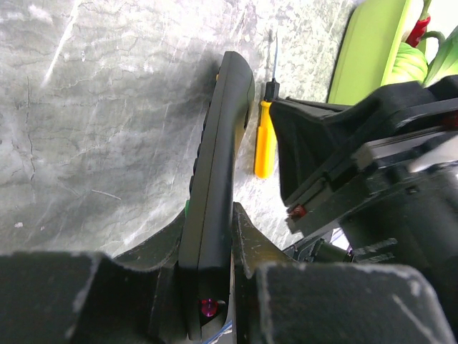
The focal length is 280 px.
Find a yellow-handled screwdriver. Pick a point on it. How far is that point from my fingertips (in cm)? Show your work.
Where the fingertips would meet: pixel (216, 207), depth ≈ 14.9 cm
Yellow-handled screwdriver: pixel (266, 141), depth ≈ 28.5 cm
Ahead = object depth − fingertip depth = 28.5 − 14.9 = 13.6 cm
Right of the fingertips ≈ 4.5 cm
Down from the fingertips ≈ -5.0 cm
Total distance = √(ahead² + right² + down²) = √(13.6² + 4.5² + (-5.0)²) = 15.2 cm
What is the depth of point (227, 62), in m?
0.186
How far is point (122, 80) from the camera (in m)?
0.160
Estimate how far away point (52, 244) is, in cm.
15.3
